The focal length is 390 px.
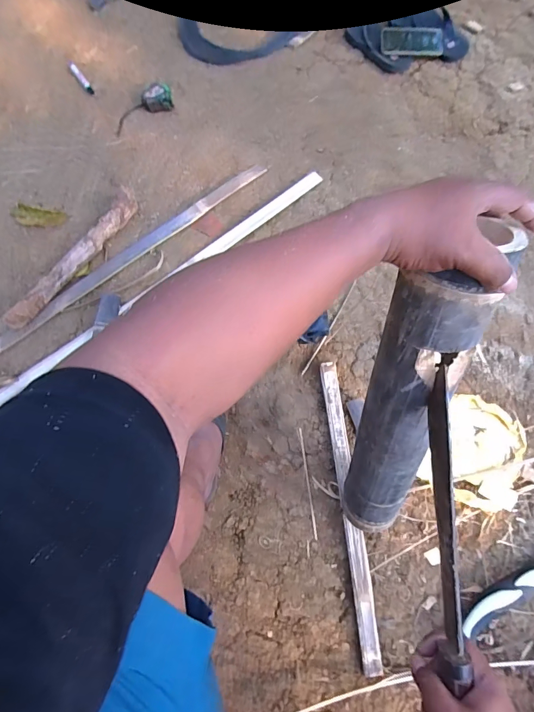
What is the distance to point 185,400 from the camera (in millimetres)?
225

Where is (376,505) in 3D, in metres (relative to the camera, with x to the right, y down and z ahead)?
(0.153, 0.209, 0.547)

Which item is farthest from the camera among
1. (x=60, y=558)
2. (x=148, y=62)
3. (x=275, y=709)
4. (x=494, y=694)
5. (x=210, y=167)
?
(x=148, y=62)

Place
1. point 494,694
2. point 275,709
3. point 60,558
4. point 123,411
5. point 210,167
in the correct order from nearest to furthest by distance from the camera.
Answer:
point 60,558
point 123,411
point 494,694
point 275,709
point 210,167

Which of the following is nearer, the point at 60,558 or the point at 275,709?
the point at 60,558

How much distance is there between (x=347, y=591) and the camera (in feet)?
2.02

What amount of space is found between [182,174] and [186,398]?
87.4cm

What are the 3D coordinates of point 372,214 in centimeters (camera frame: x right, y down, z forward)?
(7.4, -9.8, 27.2)

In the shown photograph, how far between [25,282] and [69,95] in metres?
0.59

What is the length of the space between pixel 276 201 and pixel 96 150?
0.48 meters

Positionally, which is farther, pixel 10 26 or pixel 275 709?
pixel 10 26

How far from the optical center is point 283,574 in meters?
0.64

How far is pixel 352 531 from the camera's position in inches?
24.95

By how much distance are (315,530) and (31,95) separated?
1307 millimetres

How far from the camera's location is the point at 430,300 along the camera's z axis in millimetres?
327

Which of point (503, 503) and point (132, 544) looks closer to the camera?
point (132, 544)

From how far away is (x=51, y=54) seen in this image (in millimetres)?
1115

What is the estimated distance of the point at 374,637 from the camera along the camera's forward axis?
586 millimetres

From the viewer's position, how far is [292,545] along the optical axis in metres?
0.65

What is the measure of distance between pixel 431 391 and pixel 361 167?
72.9 centimetres

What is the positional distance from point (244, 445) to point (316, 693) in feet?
1.23

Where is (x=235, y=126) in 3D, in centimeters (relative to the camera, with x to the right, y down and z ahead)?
(-8.1, -59.1, 100.7)

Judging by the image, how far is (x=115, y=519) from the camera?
0.15 m
